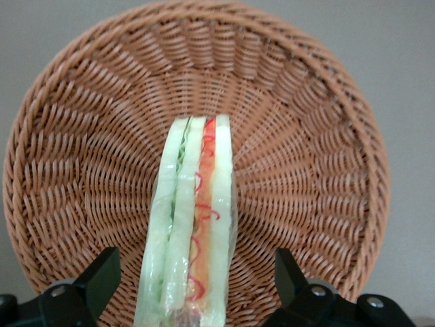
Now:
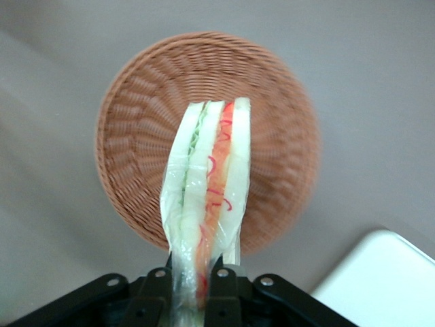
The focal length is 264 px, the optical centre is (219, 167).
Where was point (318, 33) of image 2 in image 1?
[378, 39]
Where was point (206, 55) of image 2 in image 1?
[219, 44]
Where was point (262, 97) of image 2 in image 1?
[291, 120]
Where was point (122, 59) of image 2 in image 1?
[74, 32]
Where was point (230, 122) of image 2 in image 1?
moved
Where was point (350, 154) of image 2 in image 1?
[400, 214]
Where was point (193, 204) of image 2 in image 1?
moved
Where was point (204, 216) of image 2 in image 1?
moved
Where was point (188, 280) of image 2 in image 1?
moved
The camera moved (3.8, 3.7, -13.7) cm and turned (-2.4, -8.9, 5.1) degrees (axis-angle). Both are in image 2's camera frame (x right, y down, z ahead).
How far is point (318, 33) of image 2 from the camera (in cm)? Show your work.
Same point in image 1: (378, 39)
Lens distortion: small
With the camera's turn undone = (378, 39) rotated by (2.4, 8.9, -5.1) degrees = (430, -9)
Disparity in x = 430 − 318 = 112 px
Pixels from centre = 430 − 219 = 211 px
Depth = (focal length × move right − pixels from centre × move ahead) ÷ disparity = (264 × 3.8 − 211 × (-13.7)) ÷ 112 = (1003.2 − (-2890.7)) ÷ 112 = 3893.9 ÷ 112 = 34.8 cm
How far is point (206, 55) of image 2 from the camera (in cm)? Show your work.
Same point in image 1: (219, 44)
Lens distortion: small
With the camera's turn undone = (219, 44) rotated by (2.4, 8.9, -5.1) degrees = (249, 28)
Disparity in x = 249 − 206 = 43 px
Pixels from centre = 249 − 219 = 30 px
Depth = (focal length × move right − pixels from centre × move ahead) ÷ disparity = (264 × 3.8 − 30 × (-13.7)) ÷ 43 = (1003.2 − (-411)) ÷ 43 = 1414.2 ÷ 43 = 32.9 cm
